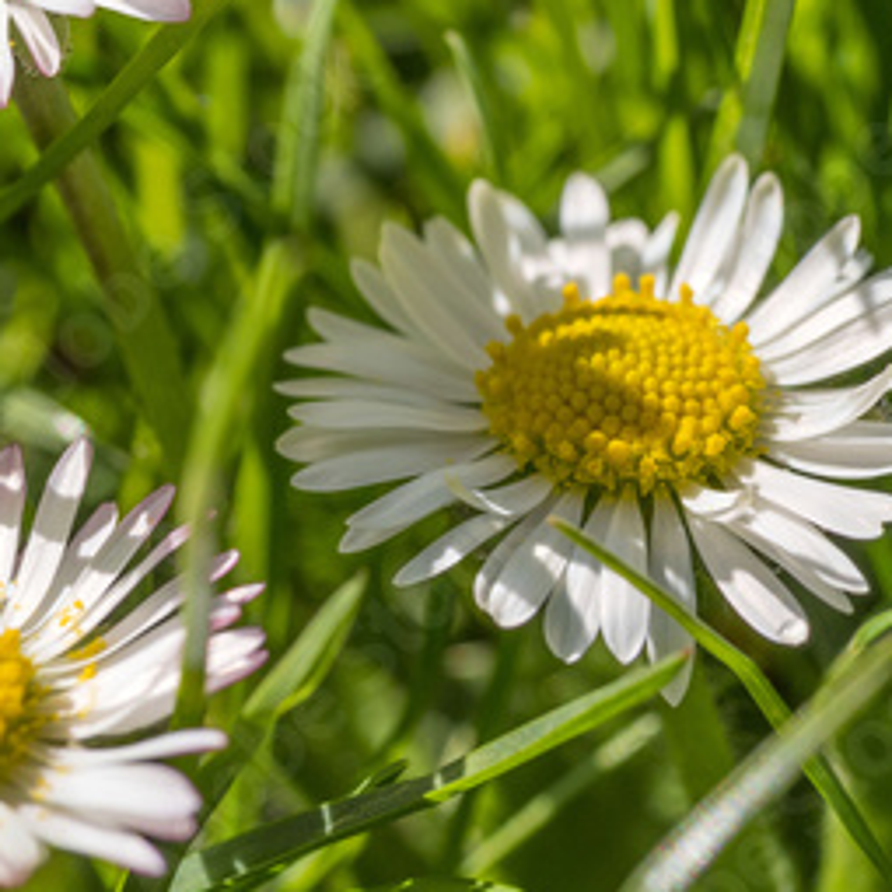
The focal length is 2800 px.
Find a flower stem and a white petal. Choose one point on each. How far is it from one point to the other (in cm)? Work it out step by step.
Flower stem: pixel (113, 267), depth ≈ 10.7 cm
White petal: pixel (50, 533), depth ≈ 9.5 cm
Gap across the image ≈ 0.9 cm
Depth gap = 10.7 − 9.5 = 1.2 cm
Total distance = √(gap across the image² + depth gap²) = √(0.9² + 1.2²) = 1.5 cm
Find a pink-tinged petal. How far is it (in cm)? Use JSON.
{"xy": [715, 232], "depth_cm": 10.5}
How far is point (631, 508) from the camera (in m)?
0.098
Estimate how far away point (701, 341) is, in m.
0.101
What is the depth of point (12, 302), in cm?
14.1
